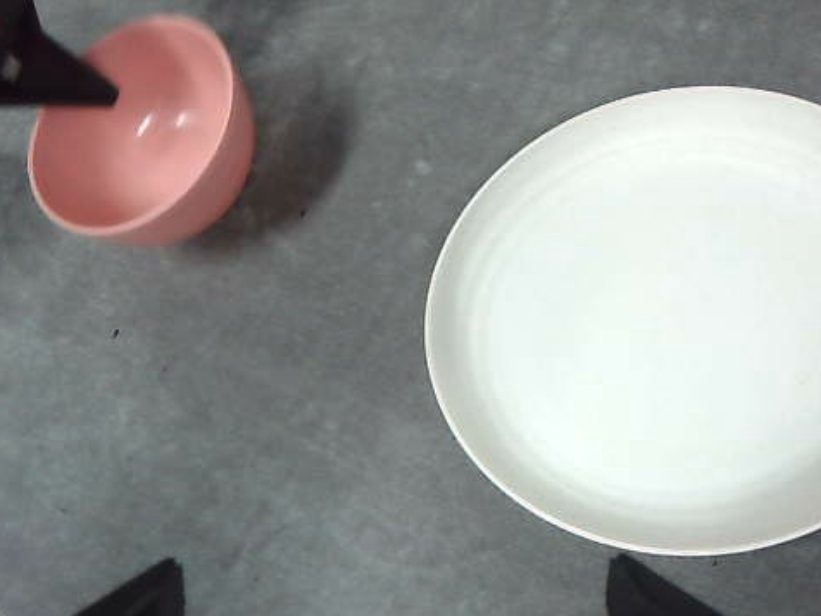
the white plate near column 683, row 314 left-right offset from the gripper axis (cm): 12.0 to the right
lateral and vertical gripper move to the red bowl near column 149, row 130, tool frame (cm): 13.9 to the left, 5.3 up
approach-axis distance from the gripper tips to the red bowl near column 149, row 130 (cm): 36.2
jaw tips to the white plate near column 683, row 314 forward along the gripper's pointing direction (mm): 211
